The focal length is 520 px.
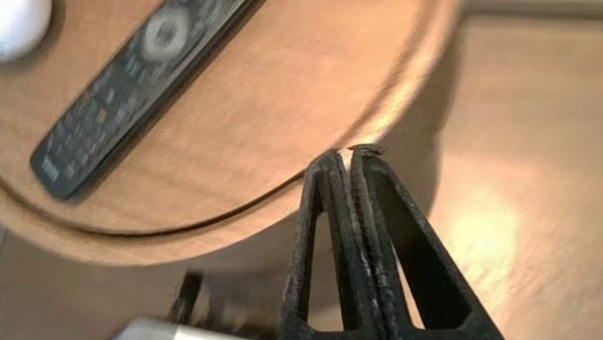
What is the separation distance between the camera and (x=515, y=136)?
2.777ft

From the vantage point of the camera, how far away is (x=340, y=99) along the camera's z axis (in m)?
0.322

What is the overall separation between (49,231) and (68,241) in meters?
0.016

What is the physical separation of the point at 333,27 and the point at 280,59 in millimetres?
40

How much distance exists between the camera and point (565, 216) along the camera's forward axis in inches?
31.03

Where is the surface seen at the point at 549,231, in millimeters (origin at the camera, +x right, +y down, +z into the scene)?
(374, 93, 789)

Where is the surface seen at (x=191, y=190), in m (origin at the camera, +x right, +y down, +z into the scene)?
(-0.073, 0.014, 0.333)

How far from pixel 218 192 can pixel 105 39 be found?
0.507ft

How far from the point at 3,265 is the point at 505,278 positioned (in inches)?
38.95

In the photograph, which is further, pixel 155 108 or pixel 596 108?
pixel 596 108

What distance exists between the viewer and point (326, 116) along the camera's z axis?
12.67 inches

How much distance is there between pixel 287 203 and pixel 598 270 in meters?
0.639

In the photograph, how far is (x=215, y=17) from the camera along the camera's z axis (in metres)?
0.337

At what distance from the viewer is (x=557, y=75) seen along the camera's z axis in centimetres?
85.7

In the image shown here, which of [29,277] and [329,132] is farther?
[29,277]

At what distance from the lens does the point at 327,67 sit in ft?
1.080

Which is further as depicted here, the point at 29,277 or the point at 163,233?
the point at 29,277

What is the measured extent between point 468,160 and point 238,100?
1.999ft

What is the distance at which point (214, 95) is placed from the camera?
34.4 cm

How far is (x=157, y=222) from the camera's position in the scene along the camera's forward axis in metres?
0.335

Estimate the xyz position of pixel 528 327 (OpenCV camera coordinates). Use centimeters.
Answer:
(33.2, 23.2, 76.6)
